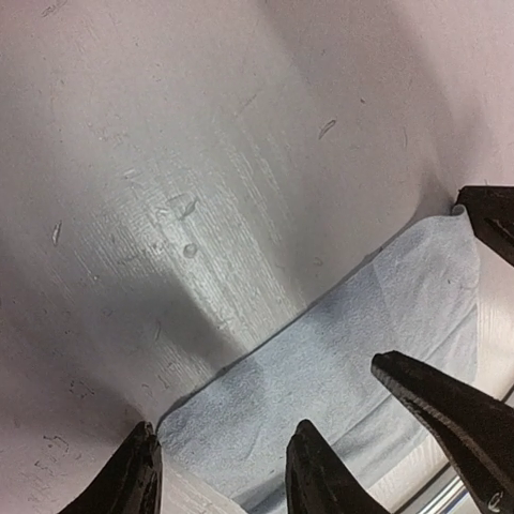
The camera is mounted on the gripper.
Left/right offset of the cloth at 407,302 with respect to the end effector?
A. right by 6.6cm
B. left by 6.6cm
A
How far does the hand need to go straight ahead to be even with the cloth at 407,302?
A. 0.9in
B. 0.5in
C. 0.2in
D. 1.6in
D
